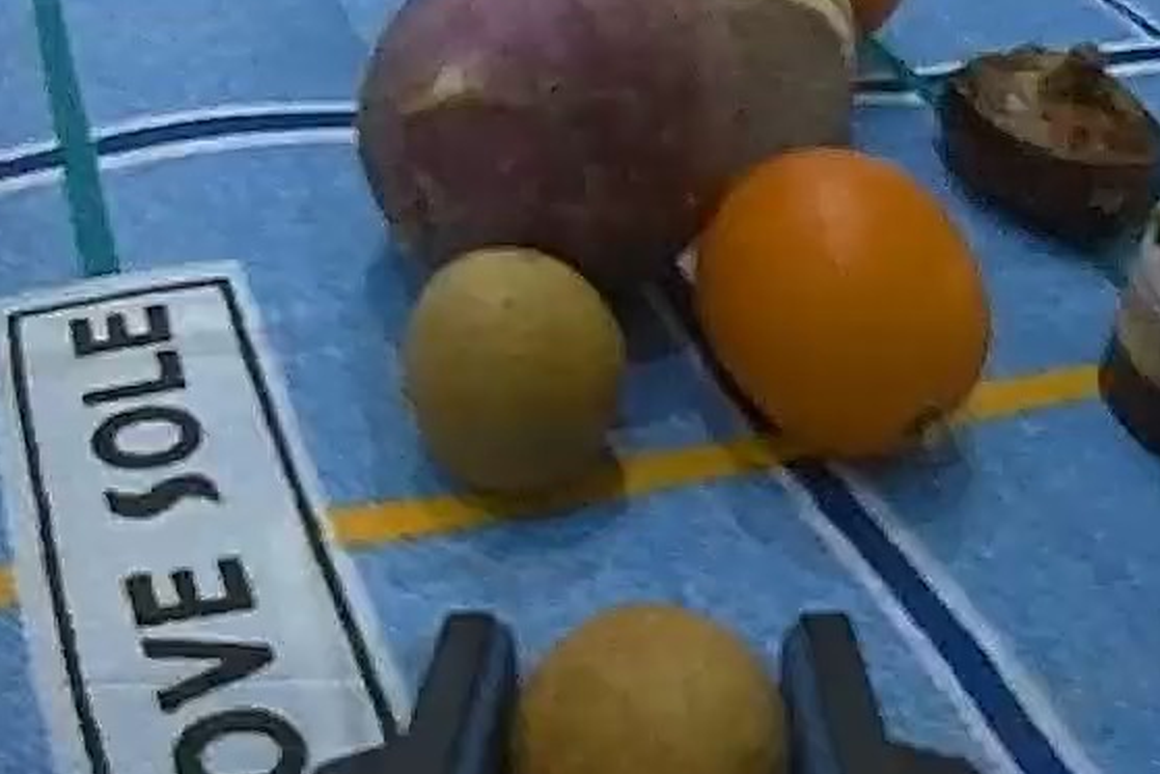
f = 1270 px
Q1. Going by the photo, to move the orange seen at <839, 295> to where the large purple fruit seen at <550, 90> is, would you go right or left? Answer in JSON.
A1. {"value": "left"}

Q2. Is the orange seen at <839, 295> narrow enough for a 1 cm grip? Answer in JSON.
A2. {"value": false}

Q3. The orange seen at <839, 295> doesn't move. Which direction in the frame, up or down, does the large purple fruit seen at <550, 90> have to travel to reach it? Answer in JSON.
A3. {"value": "down"}

